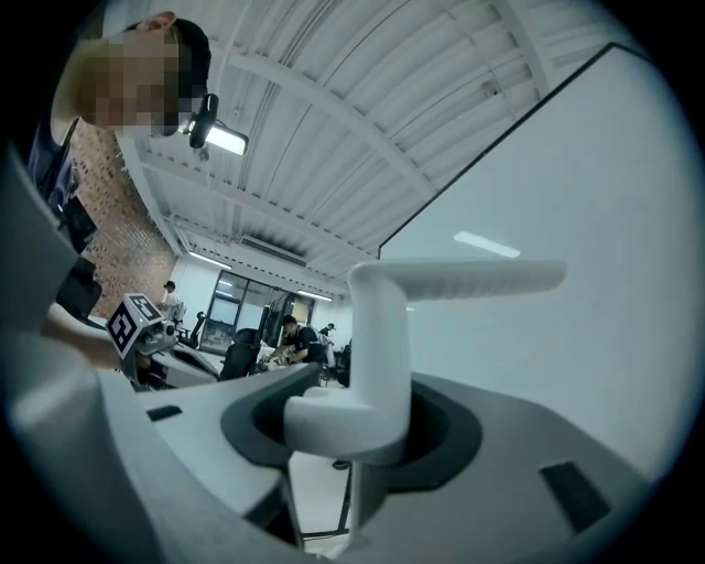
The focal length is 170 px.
Is the surface at (199, 260) nearer to the point the photo was taken from than the surface at (364, 218)?

no

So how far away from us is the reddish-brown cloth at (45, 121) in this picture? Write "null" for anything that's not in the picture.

null

Along the viewing direction, how far away is the handle at (380, 332)? Write "null" for anything that's not in the picture.

about 6 centimetres

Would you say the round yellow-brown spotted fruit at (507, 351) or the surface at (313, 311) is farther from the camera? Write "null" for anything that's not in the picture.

null

